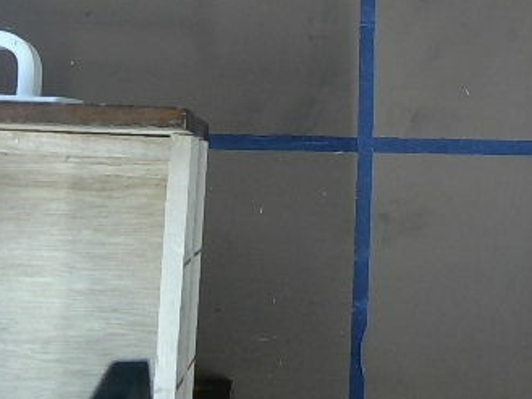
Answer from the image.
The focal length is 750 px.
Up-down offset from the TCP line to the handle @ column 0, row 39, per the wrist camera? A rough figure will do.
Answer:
6 cm up
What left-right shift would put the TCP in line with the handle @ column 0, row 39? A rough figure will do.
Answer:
16 cm to the left
